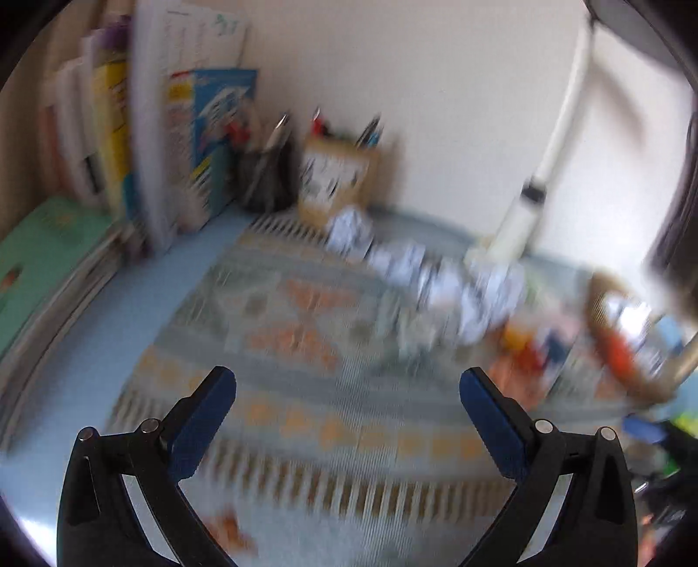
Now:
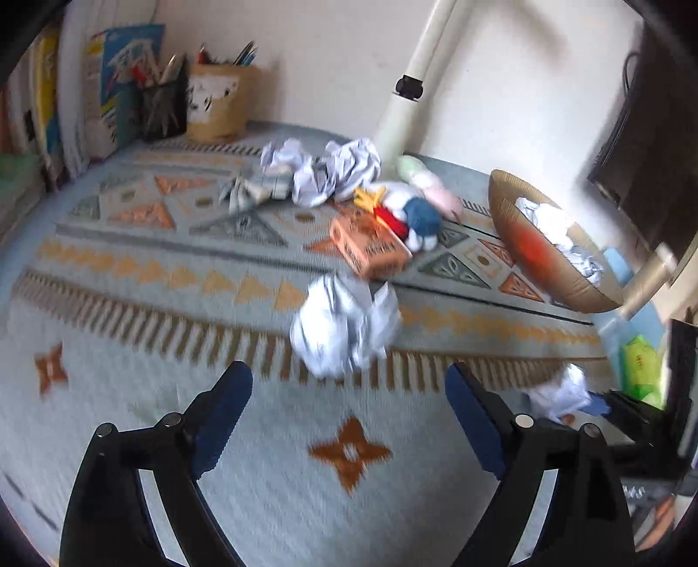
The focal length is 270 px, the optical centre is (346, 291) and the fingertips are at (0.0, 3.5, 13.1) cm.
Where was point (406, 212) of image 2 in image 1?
[547, 346]
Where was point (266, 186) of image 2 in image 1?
[438, 327]
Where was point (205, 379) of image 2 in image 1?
[416, 535]
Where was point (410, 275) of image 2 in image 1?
[541, 403]
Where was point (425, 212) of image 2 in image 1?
[558, 343]
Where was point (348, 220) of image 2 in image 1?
[509, 360]
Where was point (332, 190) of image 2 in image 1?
[487, 323]
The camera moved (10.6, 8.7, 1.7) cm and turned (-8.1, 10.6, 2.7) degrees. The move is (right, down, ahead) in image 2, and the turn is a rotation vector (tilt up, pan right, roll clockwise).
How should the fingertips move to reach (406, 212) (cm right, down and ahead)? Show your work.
In image 1: (547, 346)
Lens distortion: too large to triangulate
Depth ≈ 22.5 cm
Right of the camera ≈ 5.3 cm
Down from the camera ≈ -7.0 cm
From the fingertips = (right, down, depth) - fingertips = (5.3, -7.0, 22.5) - (0.0, 3.5, 13.1) = (5.3, -10.5, 9.4) cm
Between the fingers? no
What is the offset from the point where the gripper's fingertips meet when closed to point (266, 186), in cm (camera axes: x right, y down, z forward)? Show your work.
In image 1: (438, 327)
Lens distortion: too large to triangulate
Depth ≈ 21.5 cm
Right of the camera ≈ -7.0 cm
Down from the camera ≈ -9.2 cm
From the fingertips = (right, down, depth) - fingertips = (-7.0, -9.2, 21.5) - (0.0, 3.5, 13.1) = (-7.0, -12.7, 8.4) cm
Between the fingers? no
